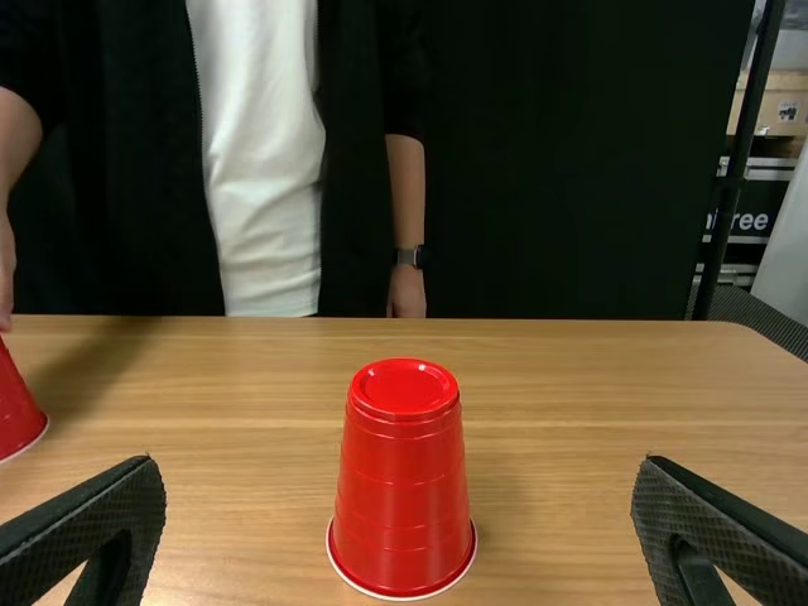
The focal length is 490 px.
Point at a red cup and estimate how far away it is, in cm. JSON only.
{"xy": [402, 537], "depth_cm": 27.6}
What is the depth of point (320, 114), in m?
0.619
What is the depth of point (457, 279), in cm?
84.5
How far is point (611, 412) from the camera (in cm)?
45.0
